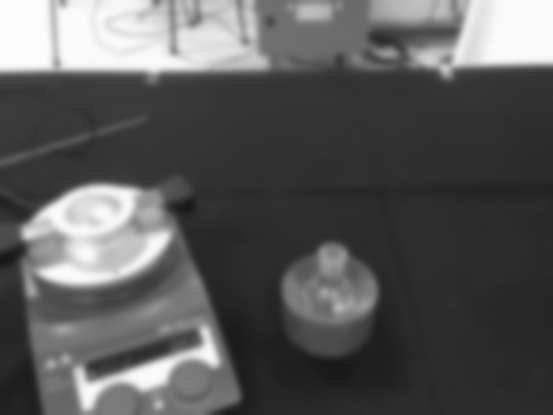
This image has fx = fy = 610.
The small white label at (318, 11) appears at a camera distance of 230.0 cm.
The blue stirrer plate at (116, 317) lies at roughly 57.5 cm from the camera.
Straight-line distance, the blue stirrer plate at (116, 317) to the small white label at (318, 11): 193.8 cm.
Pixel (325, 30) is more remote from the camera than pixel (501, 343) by 173.1 cm.
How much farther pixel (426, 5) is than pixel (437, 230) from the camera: 209.2 cm.
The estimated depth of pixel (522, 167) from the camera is 83.8 cm.
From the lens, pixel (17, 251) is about 56.6 cm away.
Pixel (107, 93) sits 100.6 cm from the camera.
